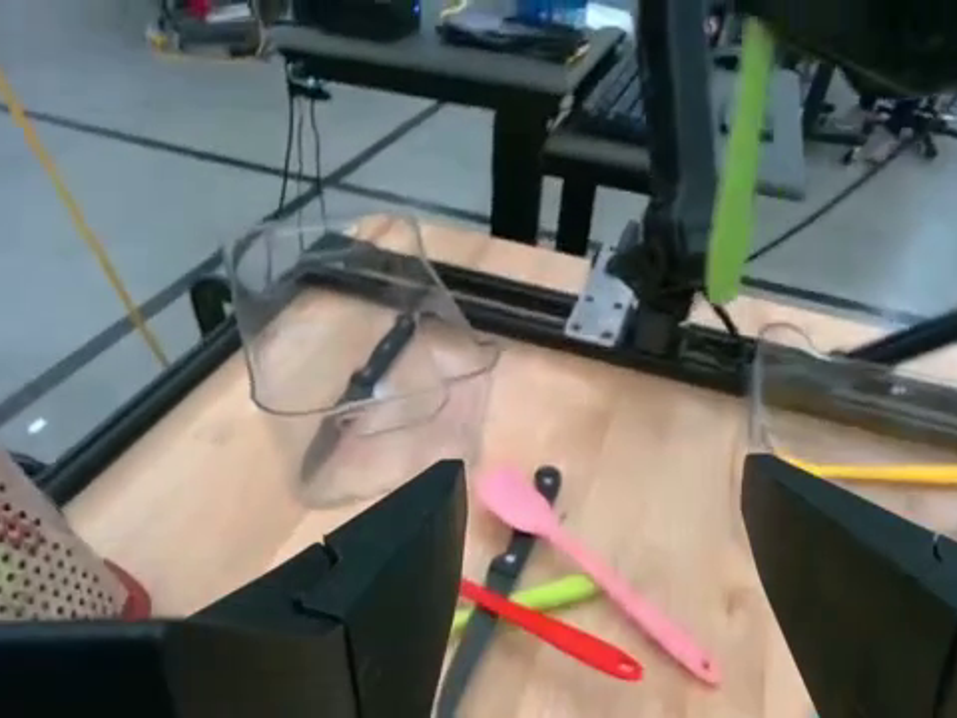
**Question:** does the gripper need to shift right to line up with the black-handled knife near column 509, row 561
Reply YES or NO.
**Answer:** NO

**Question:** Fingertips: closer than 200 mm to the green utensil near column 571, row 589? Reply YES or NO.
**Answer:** NO

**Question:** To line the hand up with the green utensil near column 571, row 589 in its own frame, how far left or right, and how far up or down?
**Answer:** 1 cm right; 23 cm down

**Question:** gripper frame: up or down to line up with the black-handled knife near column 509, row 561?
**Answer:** down

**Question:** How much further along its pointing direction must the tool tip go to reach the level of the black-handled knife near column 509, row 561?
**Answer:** 26 cm

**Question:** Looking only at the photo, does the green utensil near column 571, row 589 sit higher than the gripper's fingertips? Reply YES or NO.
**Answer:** NO

